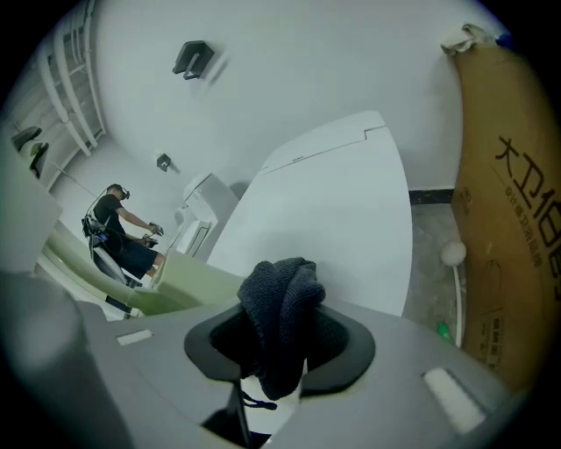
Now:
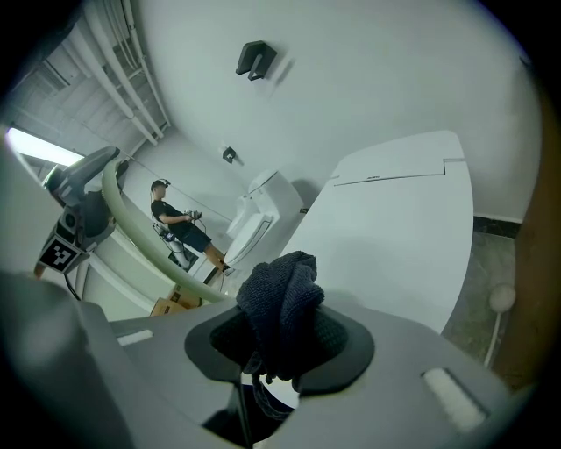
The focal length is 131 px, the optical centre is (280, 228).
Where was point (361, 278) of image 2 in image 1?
[290, 249]
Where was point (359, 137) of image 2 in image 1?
[289, 131]
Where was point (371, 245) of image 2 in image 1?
[297, 213]
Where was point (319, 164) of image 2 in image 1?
[254, 163]
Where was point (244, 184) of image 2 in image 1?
[179, 193]
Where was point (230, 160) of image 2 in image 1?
[164, 168]
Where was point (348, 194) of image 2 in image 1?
[275, 177]
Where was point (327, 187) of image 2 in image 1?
[257, 177]
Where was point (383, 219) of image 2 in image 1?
[307, 188]
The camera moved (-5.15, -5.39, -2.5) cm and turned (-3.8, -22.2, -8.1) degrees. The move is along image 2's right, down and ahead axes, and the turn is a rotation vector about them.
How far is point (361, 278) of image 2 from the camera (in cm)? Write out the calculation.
In image 1: (290, 249)
Lens distortion: too large to triangulate
Depth ≈ 17.5 cm
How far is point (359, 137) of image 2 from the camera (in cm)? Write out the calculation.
In image 1: (289, 131)
Lens distortion: too large to triangulate
Depth ≈ 44.7 cm
